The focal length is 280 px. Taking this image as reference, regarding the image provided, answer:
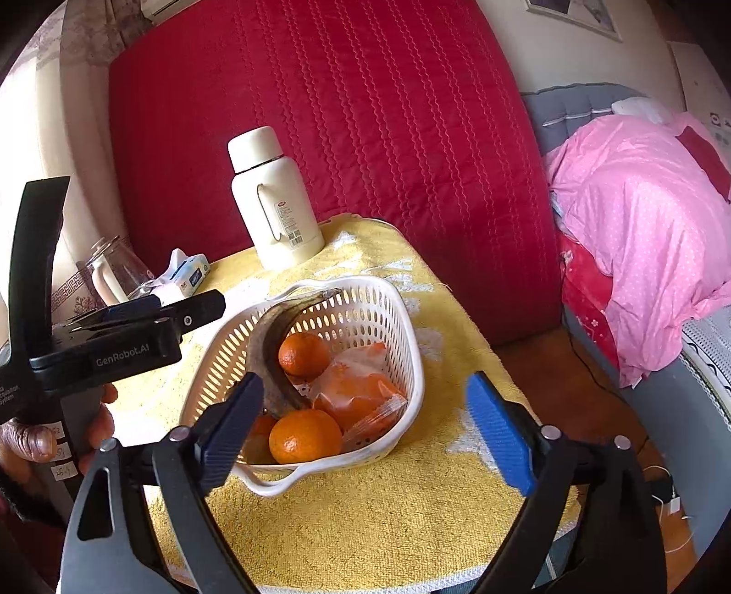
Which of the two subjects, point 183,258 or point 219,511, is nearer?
point 219,511

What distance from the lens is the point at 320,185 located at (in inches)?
35.73

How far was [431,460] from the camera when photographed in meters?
0.163

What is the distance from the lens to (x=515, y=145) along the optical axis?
0.832 metres

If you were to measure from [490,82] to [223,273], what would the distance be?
1.111m

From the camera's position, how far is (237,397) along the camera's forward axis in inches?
3.57

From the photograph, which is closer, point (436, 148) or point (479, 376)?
point (479, 376)

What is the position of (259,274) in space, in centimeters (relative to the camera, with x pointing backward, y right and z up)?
(-47.5, -18.8, 4.0)

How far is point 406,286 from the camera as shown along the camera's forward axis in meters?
0.345

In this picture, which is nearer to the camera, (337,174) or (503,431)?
(503,431)

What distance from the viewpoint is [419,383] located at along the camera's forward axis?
0.443 ft

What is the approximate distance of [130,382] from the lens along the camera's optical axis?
31.1 centimetres

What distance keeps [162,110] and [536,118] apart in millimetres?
1655

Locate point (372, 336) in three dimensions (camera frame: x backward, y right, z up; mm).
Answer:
(-250, 6, -35)

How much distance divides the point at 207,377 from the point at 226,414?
138 mm

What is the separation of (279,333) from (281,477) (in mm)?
126

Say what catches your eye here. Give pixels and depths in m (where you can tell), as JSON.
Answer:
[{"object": "white basket", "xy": [414, 348], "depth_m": 0.156}, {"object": "orange", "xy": [304, 354], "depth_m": 0.200}, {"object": "pink duvet", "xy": [641, 196]}]

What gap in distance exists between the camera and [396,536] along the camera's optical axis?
0.122 m
